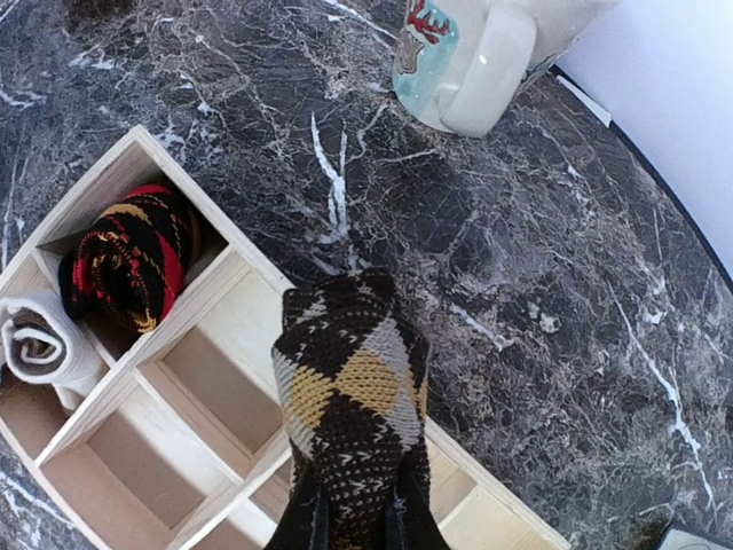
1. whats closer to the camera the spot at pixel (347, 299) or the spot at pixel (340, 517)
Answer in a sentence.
Between the spot at pixel (347, 299) and the spot at pixel (340, 517), the one that comes first in depth is the spot at pixel (340, 517).
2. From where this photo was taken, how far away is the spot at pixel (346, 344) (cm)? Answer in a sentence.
The distance between the camera and the spot at pixel (346, 344) comes out to 8.6 centimetres.
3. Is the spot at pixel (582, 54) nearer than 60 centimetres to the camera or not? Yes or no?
yes
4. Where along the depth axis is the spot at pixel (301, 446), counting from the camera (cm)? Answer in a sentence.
Seen from the camera, the spot at pixel (301, 446) lies at a depth of 7.8 centimetres.
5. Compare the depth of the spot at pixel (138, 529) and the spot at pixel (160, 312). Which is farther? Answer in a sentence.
Checking the spot at pixel (138, 529) against the spot at pixel (160, 312), the farther from the camera turns out to be the spot at pixel (138, 529).
